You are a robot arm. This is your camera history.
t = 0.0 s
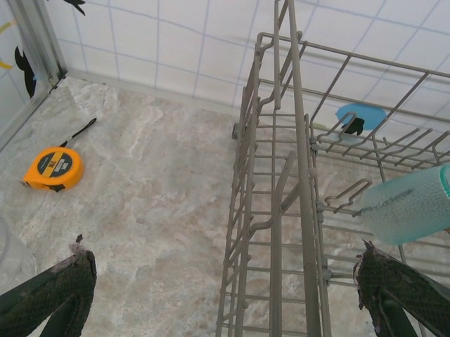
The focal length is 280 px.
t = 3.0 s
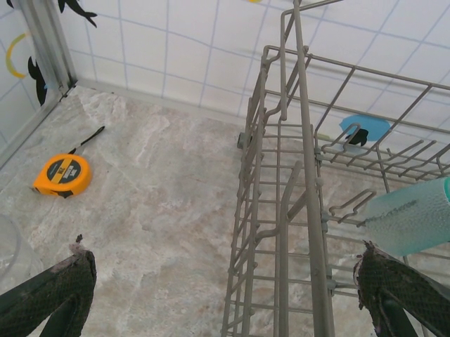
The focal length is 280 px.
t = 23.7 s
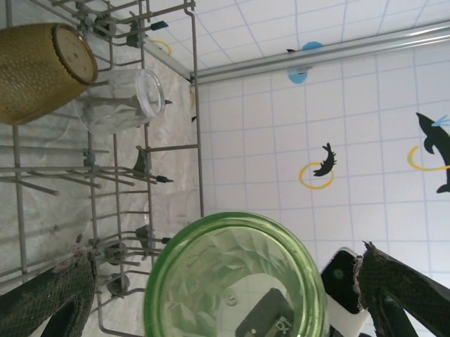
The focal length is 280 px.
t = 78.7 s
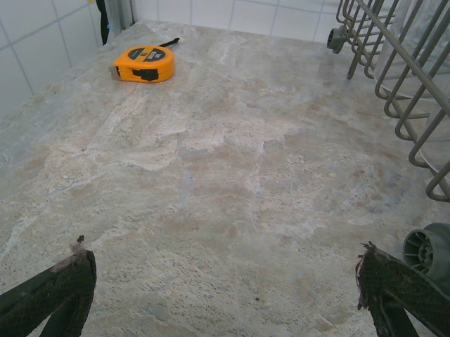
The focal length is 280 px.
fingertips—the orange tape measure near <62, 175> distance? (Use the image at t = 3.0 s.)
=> Approximately 33.8 cm.
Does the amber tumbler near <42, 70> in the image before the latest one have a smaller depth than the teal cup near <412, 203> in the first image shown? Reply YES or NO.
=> YES.
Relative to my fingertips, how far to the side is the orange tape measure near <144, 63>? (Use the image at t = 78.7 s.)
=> Left by 8.7 cm.
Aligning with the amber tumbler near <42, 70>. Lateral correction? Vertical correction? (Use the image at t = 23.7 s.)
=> Left by 13.7 cm / up by 4.5 cm.
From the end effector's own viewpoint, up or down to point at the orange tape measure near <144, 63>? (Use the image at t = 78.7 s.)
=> Up.
